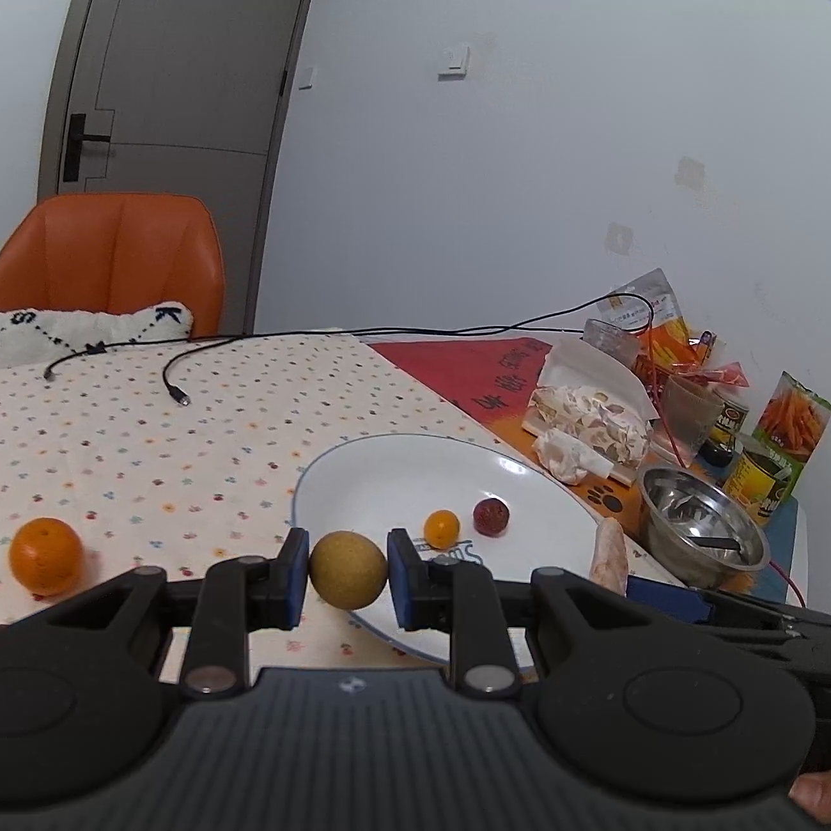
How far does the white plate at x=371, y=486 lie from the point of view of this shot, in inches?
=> 12.9 in
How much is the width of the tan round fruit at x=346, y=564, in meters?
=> 0.024 m
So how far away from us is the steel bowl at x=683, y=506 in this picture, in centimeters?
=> 36.4 cm
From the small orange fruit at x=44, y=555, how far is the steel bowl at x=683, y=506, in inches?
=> 19.5 in
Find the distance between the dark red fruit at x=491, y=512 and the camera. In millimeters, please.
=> 313 mm
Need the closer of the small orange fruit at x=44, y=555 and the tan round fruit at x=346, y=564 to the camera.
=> The tan round fruit
